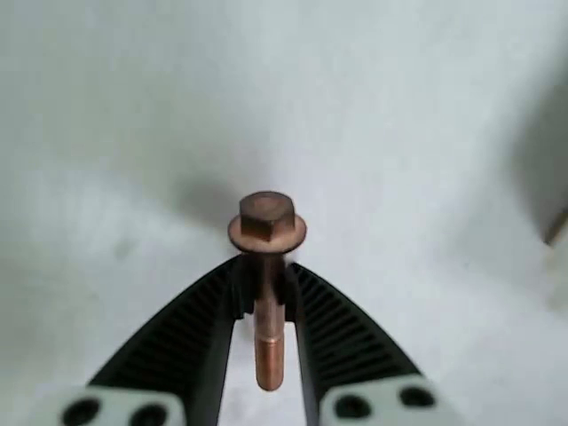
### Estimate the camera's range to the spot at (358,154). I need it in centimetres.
13.1

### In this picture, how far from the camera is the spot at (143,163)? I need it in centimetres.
13.1

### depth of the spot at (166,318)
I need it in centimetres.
10.1

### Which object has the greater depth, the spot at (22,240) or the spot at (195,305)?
spot at (22,240)

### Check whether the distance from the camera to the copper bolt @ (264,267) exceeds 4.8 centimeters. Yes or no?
yes

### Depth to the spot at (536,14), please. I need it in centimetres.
11.8

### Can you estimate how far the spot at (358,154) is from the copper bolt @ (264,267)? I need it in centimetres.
4.8

